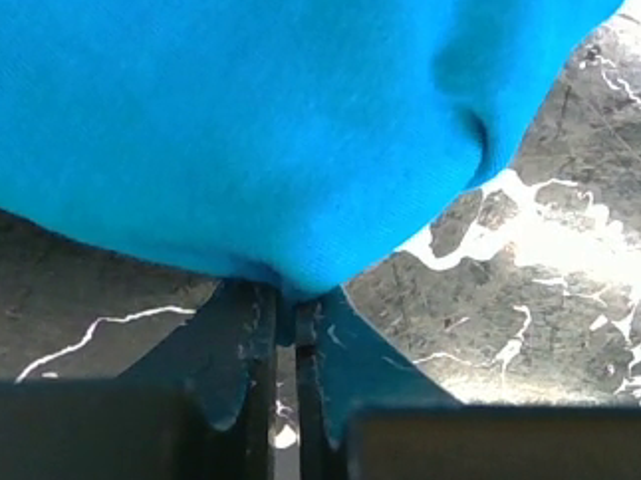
### What is the depth value of the spot at pixel (260,334), in cm? Round it.
11 cm

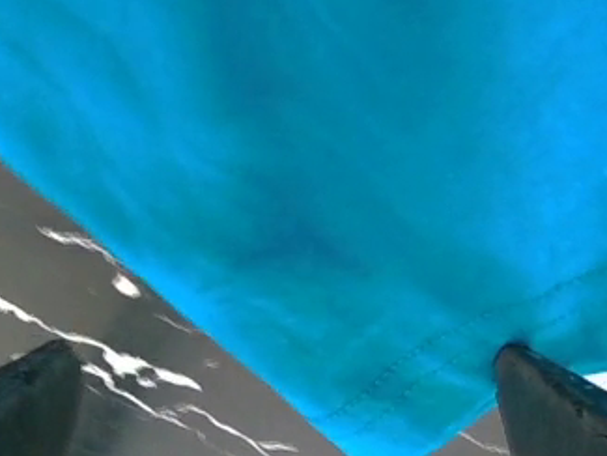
### What is the depth value of the spot at pixel (34,337), in cm? Round it.
20 cm

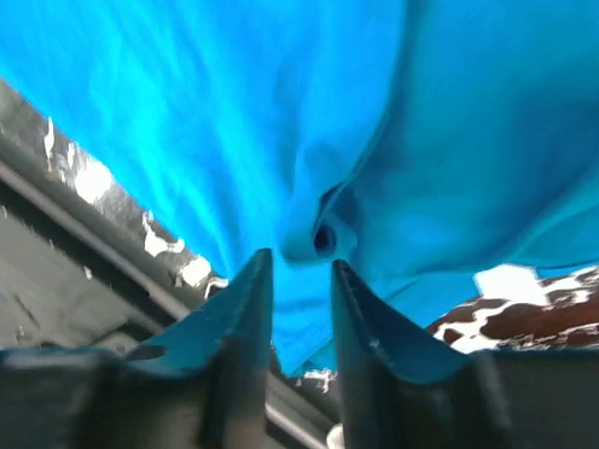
### What is the depth value of the spot at pixel (149,298), in cm? Round it.
27 cm

